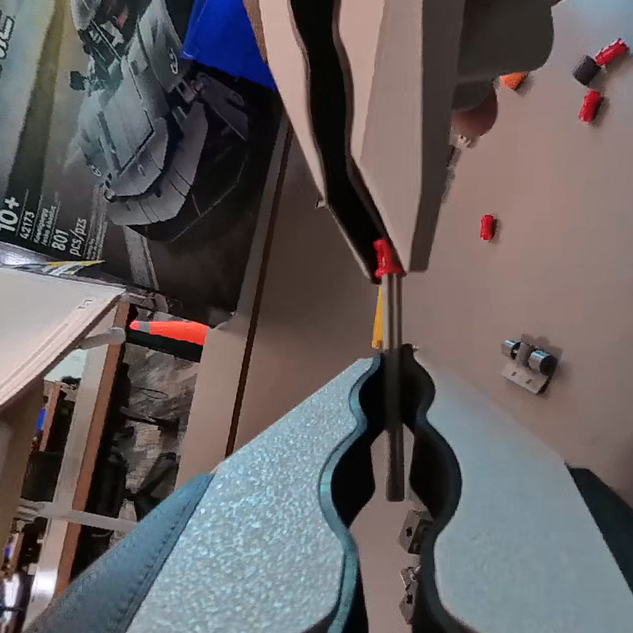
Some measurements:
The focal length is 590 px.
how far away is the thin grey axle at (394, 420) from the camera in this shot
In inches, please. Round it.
I'd say 5 inches.
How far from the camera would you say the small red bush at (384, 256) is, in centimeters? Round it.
Estimated at 13 centimeters.
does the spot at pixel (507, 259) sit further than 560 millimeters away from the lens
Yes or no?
No
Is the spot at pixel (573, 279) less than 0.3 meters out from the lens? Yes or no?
Yes
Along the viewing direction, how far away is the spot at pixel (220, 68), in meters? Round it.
The depth is 0.61 meters.
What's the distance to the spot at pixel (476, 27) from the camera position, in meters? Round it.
0.14 meters.
